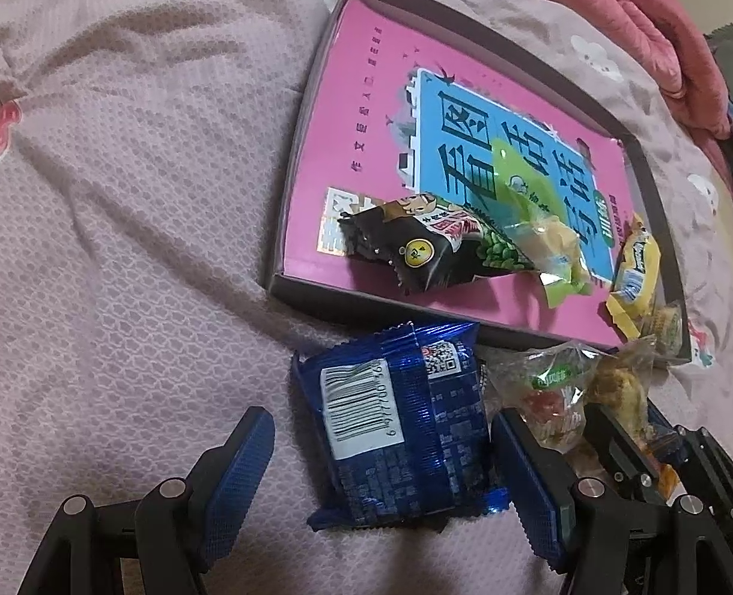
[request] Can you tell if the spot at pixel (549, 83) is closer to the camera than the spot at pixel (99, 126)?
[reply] No
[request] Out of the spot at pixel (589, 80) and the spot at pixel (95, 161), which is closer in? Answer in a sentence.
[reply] Checking the spot at pixel (589, 80) against the spot at pixel (95, 161), the one with less depth is the spot at pixel (95, 161).
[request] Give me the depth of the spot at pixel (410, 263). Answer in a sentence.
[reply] The spot at pixel (410, 263) has a depth from the camera of 12.4 cm.
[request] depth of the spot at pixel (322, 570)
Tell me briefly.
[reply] The depth of the spot at pixel (322, 570) is 11.0 cm.
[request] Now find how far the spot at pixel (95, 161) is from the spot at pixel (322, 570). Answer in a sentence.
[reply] As the crow flies, the spot at pixel (322, 570) to the spot at pixel (95, 161) is 17.7 cm.
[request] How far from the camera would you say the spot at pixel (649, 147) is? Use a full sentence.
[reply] The distance between the camera and the spot at pixel (649, 147) comes out to 31.3 cm.
